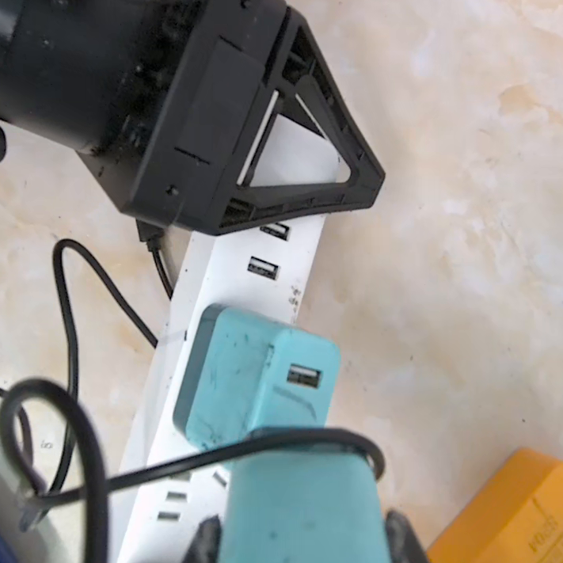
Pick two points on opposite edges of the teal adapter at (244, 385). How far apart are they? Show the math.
Real span ≈ 4.7 cm
Edges: (186, 369), (328, 409)
Span in pixels = sqrt((328 - 186)^2 + (409 - 369)^2) = 148 px
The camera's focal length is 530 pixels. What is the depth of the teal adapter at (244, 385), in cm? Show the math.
Distance = focal length * real span / span in pixels = 530 * 4.7 / 148 = 16.8 cm
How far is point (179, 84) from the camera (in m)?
0.134
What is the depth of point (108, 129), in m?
0.140
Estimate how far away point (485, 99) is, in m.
0.275
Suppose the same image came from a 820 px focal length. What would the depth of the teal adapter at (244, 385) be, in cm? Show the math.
Distance = focal length * real span / span in pixels = 820 * 4.7 / 148 = 26.0 cm
